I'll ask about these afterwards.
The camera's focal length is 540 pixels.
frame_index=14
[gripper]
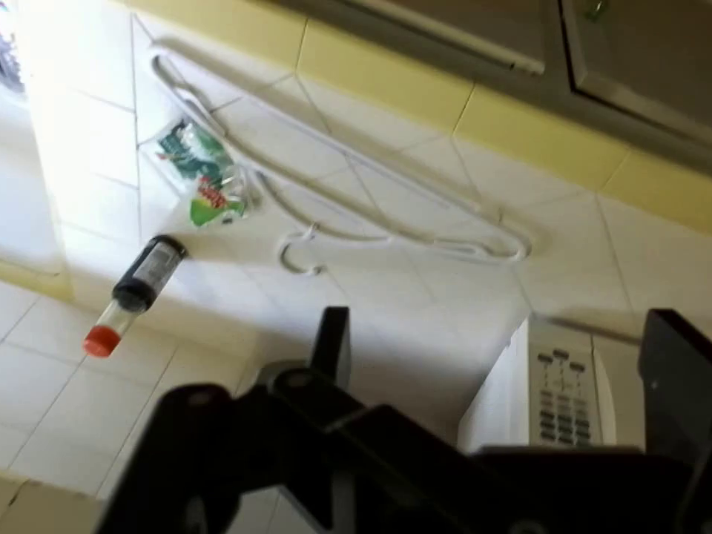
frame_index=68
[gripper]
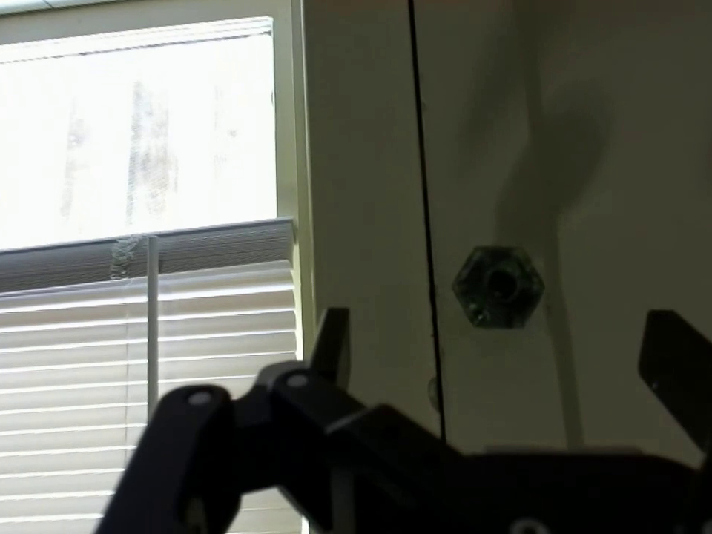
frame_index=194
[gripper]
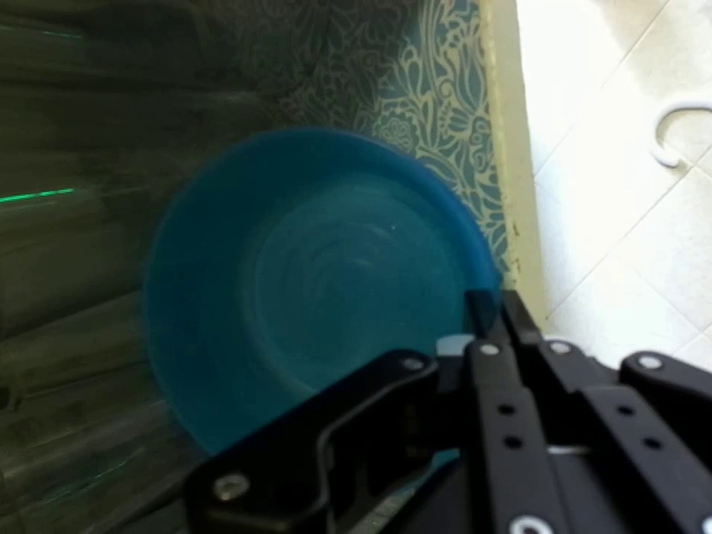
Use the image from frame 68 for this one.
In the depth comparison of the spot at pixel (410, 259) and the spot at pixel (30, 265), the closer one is the spot at pixel (410, 259).
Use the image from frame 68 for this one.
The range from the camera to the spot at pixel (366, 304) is 20.5 centimetres.
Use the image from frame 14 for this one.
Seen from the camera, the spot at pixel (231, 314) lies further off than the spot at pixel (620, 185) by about 28.8 centimetres.
